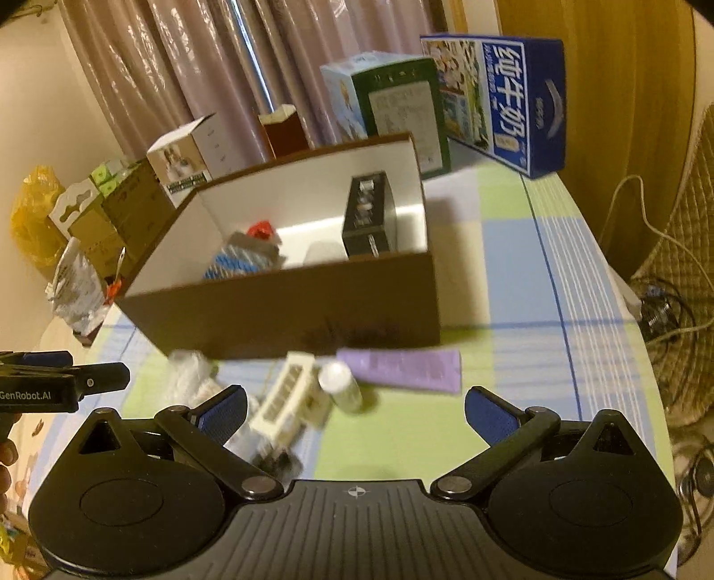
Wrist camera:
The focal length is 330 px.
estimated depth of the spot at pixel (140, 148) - 1495 mm.
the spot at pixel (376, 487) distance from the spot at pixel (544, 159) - 537 mm.
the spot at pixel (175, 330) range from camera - 326 mm.
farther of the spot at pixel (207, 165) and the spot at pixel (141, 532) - The spot at pixel (207, 165).
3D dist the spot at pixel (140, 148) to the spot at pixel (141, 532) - 2153 mm.
